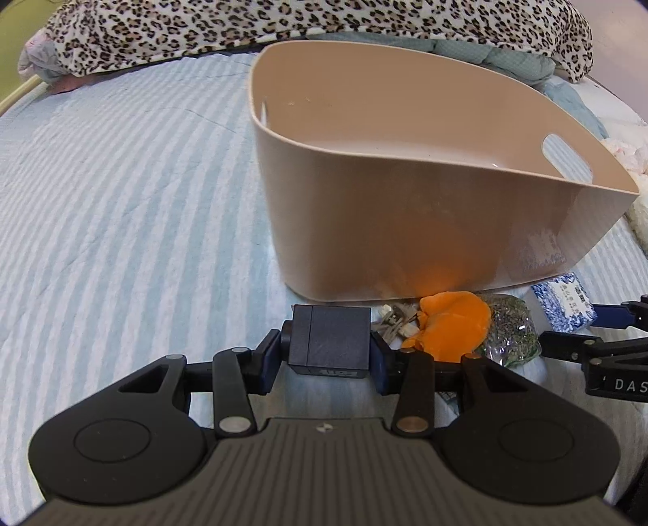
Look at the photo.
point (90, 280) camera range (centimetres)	18.0
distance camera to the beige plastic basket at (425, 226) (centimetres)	12.2
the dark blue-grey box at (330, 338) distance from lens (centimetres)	13.0
